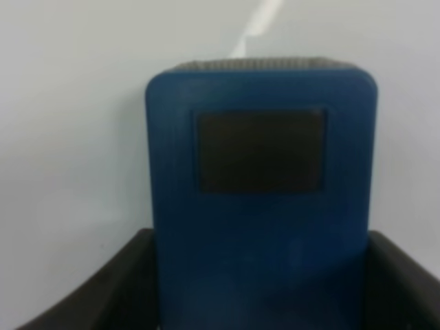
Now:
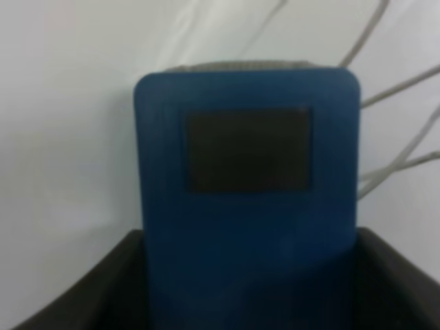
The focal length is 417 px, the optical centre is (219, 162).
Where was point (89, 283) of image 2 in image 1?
on the gripper
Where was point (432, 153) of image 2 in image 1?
out of view
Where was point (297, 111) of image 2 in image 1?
moved
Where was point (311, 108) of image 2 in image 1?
moved
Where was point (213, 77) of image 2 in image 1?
moved
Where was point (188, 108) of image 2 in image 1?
moved
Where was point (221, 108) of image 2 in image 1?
moved
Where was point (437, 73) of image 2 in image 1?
out of view
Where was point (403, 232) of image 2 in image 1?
out of view
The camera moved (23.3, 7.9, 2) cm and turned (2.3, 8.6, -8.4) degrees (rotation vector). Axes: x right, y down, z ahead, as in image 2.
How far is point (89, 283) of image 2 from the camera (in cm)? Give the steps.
Match in image 1: it moves with the camera, so can't triangulate
Depth by eye ≈ 8.4 cm
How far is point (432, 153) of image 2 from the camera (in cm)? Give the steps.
Match in image 1: out of view, so can't triangulate
Depth by eye ≈ 11.7 cm
